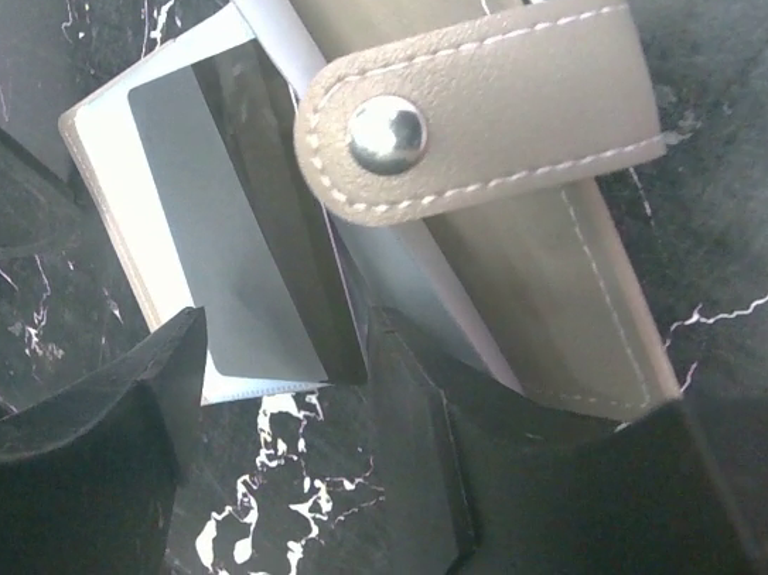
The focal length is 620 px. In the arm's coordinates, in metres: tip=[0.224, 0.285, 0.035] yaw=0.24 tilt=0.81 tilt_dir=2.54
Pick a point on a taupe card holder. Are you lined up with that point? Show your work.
Taupe card holder: pixel (478, 102)
Going straight down, the gripper lands at: (302, 310)
Offset right in the image ≈ 0.051 m
Offset up in the image ≈ 0.056 m
Image right, in the arm's axes = (cos(yaw), sin(yaw)) = (cos(0.24), sin(0.24)) = (0.971, 0.238)
Image up, in the arm's axes = (-sin(yaw), cos(yaw)) = (-0.238, 0.971)
Move = offset right × image right + offset up × image up = 0.051 × (0.971, 0.238) + 0.056 × (-0.238, 0.971) = (0.036, 0.067) m
Target = tip + move = (0.224, 0.285) + (0.036, 0.067) = (0.260, 0.352) m
Length of the move = √(0.036² + 0.067²) = 0.076 m
Lined up (within 0.02 m)? 0.076 ≥ 0.02, so no
